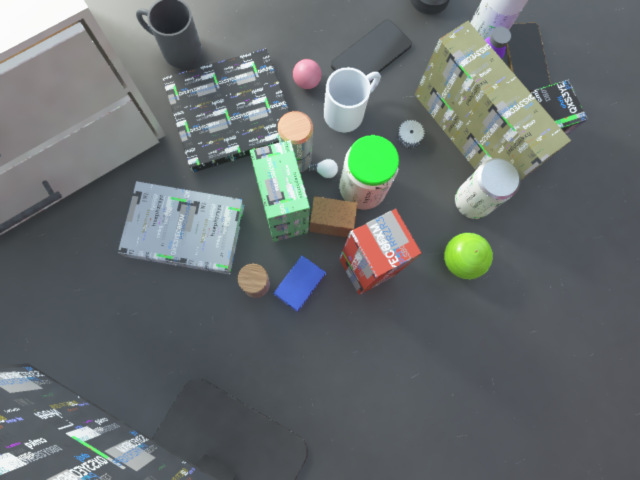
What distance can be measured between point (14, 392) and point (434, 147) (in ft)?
2.362

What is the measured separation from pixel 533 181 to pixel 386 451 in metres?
0.521

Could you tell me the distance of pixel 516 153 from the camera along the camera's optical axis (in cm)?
77.0

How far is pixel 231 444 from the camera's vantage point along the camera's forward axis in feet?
2.558

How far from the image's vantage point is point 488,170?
0.773 meters

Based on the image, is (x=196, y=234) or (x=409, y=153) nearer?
(x=196, y=234)

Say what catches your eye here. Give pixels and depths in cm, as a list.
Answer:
- box (378,251): 66.4 cm

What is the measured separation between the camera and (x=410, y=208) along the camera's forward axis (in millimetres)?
883

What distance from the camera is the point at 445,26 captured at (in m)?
0.964

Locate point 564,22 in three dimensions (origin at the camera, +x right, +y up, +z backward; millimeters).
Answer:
(465, 413, -976)

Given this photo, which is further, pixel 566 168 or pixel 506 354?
pixel 566 168

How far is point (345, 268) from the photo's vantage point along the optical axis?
84.5cm

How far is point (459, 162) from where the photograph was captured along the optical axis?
0.905 m

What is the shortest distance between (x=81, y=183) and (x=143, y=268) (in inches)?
6.82

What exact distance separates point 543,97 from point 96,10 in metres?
0.799

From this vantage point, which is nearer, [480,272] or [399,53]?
[480,272]

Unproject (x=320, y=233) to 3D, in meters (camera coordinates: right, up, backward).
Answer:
(0.001, 0.011, -0.867)

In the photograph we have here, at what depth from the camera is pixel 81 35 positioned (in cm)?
57.8
